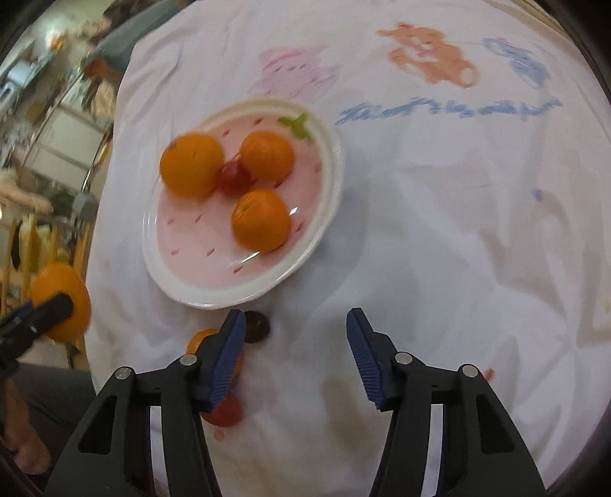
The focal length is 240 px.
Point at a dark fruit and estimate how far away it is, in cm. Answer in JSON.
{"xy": [257, 325], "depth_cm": 15.3}
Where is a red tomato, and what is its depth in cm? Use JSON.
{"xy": [228, 414], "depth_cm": 13.2}
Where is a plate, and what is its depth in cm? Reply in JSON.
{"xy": [194, 257], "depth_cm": 19.7}
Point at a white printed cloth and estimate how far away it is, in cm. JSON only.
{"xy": [467, 237], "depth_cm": 12.2}
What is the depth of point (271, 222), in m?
0.151
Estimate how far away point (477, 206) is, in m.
0.124
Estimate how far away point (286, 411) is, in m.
0.132
